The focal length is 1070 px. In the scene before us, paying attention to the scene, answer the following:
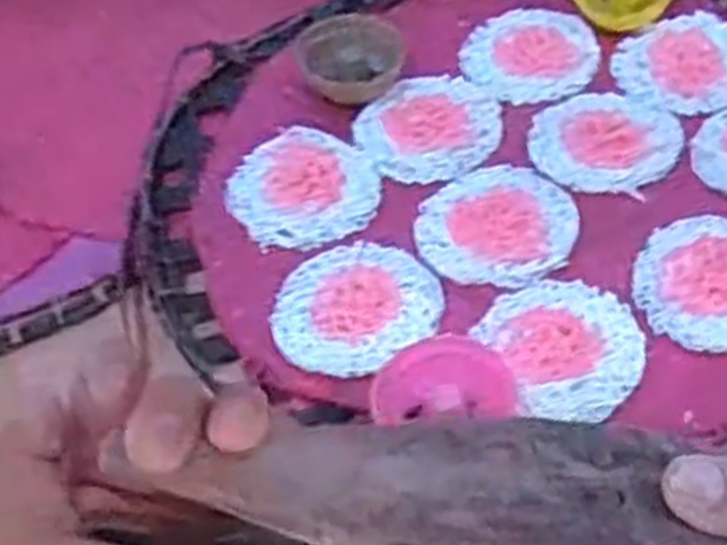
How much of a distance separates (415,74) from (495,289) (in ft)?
0.54

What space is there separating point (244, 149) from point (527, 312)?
19.1 centimetres

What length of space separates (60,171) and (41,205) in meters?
0.02

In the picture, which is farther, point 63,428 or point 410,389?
point 410,389

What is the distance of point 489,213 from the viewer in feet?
1.77

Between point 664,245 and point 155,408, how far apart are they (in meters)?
0.30

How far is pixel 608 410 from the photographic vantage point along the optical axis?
46.6 centimetres

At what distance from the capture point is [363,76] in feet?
2.03

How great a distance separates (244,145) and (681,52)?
0.25 metres

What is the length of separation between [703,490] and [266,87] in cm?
39.8

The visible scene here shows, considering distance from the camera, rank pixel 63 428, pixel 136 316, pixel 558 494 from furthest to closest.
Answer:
pixel 136 316
pixel 63 428
pixel 558 494

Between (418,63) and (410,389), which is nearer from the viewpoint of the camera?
(410,389)

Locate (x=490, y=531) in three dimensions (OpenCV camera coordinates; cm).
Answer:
(3.4, 6.9, 28.0)

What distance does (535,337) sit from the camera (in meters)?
0.48

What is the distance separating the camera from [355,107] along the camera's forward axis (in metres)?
0.60

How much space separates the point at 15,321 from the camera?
539 millimetres

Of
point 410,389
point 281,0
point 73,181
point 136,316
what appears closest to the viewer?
point 410,389

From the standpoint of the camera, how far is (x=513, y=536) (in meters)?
0.28

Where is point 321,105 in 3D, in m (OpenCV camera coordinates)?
(-0.023, -0.093, 0.600)

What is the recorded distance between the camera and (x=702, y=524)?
0.908 feet

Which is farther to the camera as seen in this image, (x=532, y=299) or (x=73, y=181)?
(x=73, y=181)

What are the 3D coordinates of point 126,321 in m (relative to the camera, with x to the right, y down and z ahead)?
(-0.115, 0.024, 0.527)

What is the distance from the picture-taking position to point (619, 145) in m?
0.56
